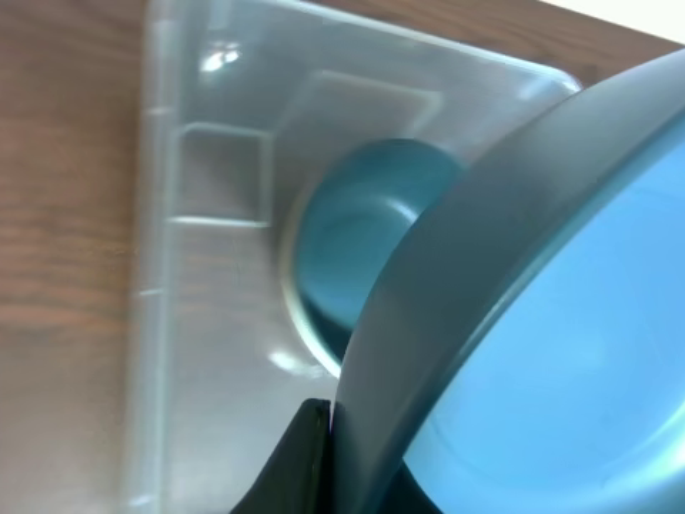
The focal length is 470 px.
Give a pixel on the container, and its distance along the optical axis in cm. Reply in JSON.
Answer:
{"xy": [194, 186], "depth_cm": 33.2}

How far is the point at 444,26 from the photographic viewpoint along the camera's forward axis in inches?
18.25

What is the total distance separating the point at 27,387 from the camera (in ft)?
0.898

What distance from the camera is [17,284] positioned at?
11.01 inches

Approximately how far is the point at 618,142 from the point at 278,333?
30.5cm

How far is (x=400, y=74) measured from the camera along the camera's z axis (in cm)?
28.8

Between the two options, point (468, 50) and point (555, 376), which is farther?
point (468, 50)

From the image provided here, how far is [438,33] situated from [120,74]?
0.987 ft

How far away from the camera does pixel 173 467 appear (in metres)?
0.300

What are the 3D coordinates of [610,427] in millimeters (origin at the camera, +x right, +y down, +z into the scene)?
(77, 49, 135)

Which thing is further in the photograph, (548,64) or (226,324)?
(548,64)

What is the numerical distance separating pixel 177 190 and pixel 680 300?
0.295 meters

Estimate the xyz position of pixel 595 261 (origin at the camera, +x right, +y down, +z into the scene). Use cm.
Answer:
(6.2, 0.1, 11.6)

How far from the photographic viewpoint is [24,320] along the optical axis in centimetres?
27.8

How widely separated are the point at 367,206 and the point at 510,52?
283 mm

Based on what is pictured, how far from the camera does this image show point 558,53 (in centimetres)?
52.8

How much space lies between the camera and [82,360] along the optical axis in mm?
288
